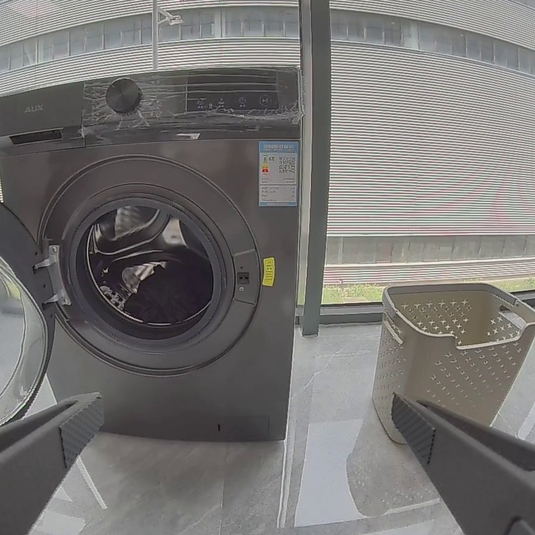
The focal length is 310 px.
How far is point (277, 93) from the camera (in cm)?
47.1
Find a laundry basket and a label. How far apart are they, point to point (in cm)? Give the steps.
Laundry basket: at (456, 344), depth ≈ 54.3 cm
Label: at (276, 156), depth ≈ 50.2 cm
Offset across the image ≈ 52.3 cm
Depth offset = 54.3 - 50.2 = 4.1 cm
Straight-line distance = √(offset across the image² + depth offset²) = √(52.3² + 4.1²) = 52.5 cm
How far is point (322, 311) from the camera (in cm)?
124.2
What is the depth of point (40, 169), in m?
0.51
